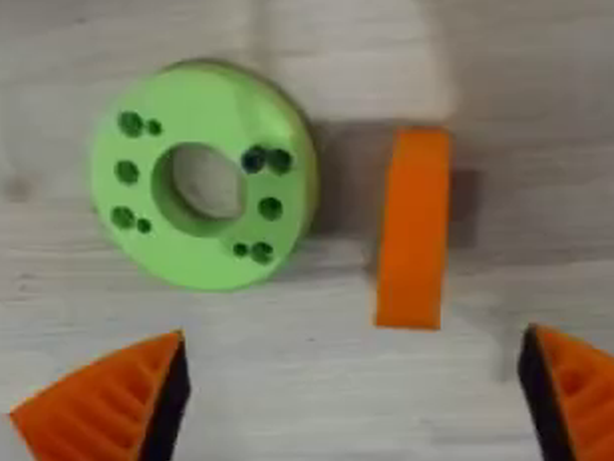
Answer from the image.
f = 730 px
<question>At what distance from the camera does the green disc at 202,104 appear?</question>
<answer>Roughly 26.6 cm</answer>
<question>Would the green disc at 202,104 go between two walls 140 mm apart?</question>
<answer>Yes</answer>
